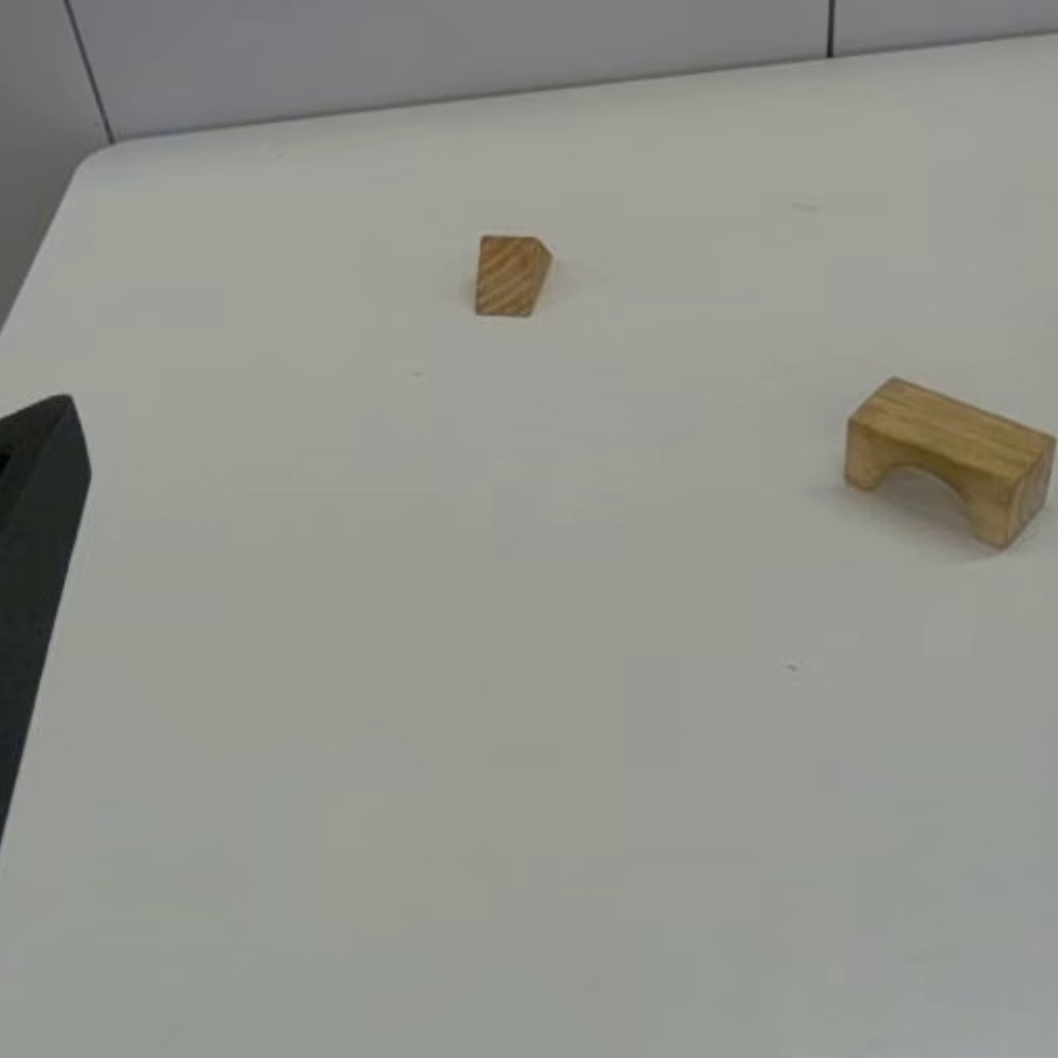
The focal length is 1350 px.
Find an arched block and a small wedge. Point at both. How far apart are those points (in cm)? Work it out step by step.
Arched block: at (950, 460), depth ≈ 43.3 cm
Small wedge: at (510, 273), depth ≈ 57.3 cm
Offset in the image plane ≈ 16.5 cm
Depth offset = 57.3 - 43.3 = 14.0 cm
Distance = sqrt(offset in the image plane^2 + depth offset^2) = sqrt(16.5^2 + 14.0^2) = 21.6 cm
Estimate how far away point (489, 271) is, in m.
0.576
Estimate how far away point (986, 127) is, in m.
0.654
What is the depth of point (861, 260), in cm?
57.6
